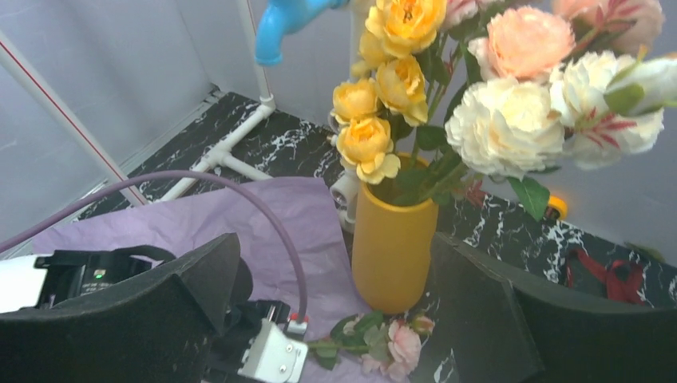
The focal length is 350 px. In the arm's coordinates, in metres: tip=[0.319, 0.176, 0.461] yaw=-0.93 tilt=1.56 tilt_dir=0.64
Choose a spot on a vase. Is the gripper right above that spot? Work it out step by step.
Vase: pixel (393, 227)
Going straight down, the gripper lands: below the image
Gap right in the image: about 0.060 m
Gap up in the image: about 0.130 m
Image right, in the arm's axes = (cos(yaw), sin(yaw)) = (cos(-0.93), sin(-0.93)) = (0.598, -0.802)
Image up, in the arm's axes = (-sin(yaw), cos(yaw)) = (0.802, 0.598)
Move = gap right * image right + gap up * image up = 0.060 * (0.598, -0.802) + 0.130 * (0.802, 0.598) = (0.140, 0.030) m
New position = tip + move = (0.319, 0.176) + (0.140, 0.030) = (0.459, 0.206) m
Length of the move = sqrt(0.140^2 + 0.030^2) = 0.143 m
Lined up (within 0.02 m)? 0.143 >= 0.02, so no
